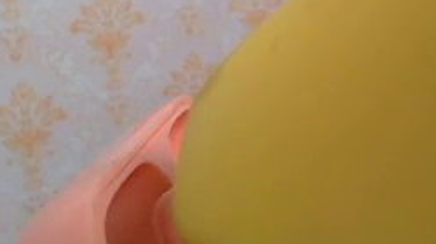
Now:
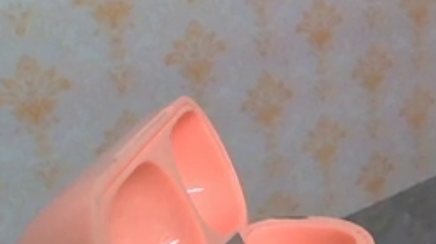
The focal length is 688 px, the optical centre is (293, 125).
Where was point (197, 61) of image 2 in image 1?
hidden
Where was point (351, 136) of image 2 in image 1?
hidden
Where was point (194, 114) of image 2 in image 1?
moved
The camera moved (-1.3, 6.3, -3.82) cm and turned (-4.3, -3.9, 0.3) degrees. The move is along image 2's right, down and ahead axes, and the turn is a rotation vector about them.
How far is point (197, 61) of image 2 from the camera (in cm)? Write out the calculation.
In image 1: hidden, so can't triangulate
Estimated depth ≈ 59.8 cm
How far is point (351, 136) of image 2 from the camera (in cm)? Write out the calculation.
In image 1: hidden, so can't triangulate
Estimated depth ≈ 74.3 cm
